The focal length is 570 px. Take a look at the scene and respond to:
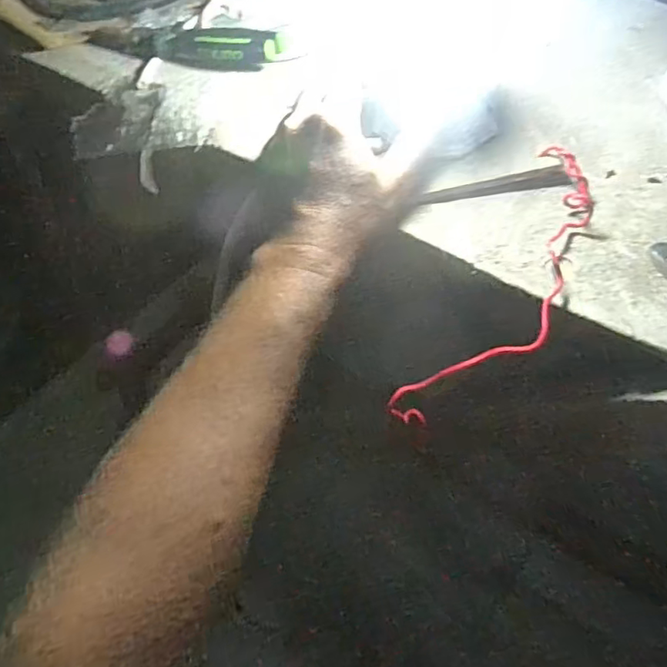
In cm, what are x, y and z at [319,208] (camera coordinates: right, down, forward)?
(-0.8, -7.0, 30.1)

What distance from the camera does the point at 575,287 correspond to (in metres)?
0.307

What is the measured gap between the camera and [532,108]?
387 mm

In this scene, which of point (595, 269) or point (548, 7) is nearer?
point (595, 269)

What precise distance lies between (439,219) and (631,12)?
13.59 inches

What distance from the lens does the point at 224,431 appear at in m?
0.257

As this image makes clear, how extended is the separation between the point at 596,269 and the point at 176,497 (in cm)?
24.4

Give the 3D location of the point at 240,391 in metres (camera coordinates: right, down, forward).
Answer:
(-0.041, 0.023, 0.266)

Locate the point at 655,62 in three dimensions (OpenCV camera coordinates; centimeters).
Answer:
(26.3, -22.1, 41.9)

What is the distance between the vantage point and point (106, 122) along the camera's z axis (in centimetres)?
46.3

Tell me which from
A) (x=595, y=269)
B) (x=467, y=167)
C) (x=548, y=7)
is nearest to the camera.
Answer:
(x=595, y=269)

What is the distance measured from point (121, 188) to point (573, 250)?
362mm

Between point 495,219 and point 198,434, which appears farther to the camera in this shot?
point 495,219

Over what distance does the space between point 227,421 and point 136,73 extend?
0.339 meters

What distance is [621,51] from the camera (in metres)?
0.435

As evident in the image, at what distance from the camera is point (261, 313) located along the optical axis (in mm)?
280

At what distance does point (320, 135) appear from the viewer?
0.299m

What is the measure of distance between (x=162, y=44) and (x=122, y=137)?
0.089 m

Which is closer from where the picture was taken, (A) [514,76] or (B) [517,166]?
(B) [517,166]

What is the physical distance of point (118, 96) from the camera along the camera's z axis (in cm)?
44.8

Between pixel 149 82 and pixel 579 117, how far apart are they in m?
0.339

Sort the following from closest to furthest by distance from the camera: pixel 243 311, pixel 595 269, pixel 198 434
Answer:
pixel 198 434 → pixel 243 311 → pixel 595 269

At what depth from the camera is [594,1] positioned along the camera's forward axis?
0.503 m
